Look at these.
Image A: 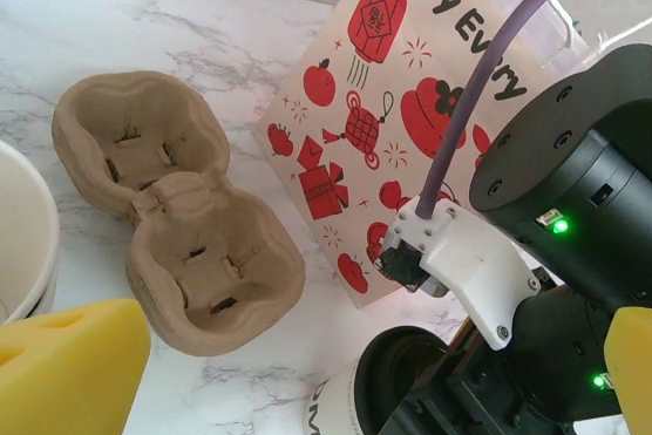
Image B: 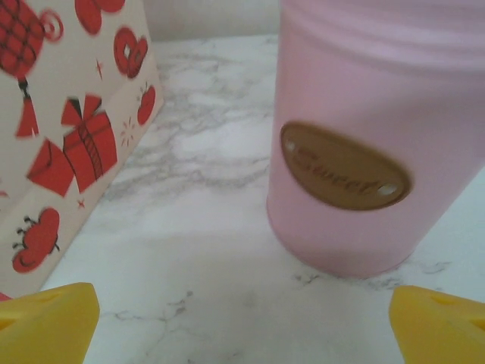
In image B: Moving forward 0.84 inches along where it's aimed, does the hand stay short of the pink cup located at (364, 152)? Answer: yes
